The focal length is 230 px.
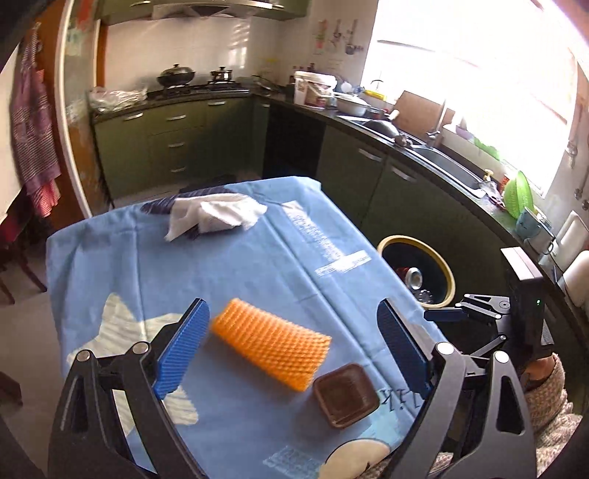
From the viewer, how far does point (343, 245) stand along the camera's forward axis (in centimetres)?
43.3

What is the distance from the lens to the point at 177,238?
0.378 metres

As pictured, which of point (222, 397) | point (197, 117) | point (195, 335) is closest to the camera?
point (195, 335)

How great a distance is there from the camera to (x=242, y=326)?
9.98 inches

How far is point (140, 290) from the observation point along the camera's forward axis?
0.942 feet

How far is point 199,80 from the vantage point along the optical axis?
1.550 m

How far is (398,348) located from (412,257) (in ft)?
1.861

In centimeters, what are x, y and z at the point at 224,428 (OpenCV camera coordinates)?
(-7.6, 20.9, 18.0)

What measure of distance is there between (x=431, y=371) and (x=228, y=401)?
23.5 centimetres

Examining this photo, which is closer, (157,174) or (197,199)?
(197,199)

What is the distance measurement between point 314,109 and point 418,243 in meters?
0.953

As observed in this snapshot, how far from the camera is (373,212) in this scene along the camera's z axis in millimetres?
985

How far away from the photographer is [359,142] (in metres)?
0.916

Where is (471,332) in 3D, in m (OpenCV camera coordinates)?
(0.737, 0.376, 0.660)

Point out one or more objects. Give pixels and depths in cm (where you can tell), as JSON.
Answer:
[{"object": "bin", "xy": [418, 271], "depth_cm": 52.2}, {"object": "orange foam net sleeve", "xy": [270, 348]}, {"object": "sink", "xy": [441, 162], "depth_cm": 95.8}, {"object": "blue-clothed table", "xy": [228, 268], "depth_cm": 35.0}, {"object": "brown plastic tray", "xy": [346, 394], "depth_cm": 21.5}, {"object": "crumpled white tissue", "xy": [217, 217], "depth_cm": 36.6}]

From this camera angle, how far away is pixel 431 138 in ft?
3.040

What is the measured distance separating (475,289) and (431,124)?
946 millimetres
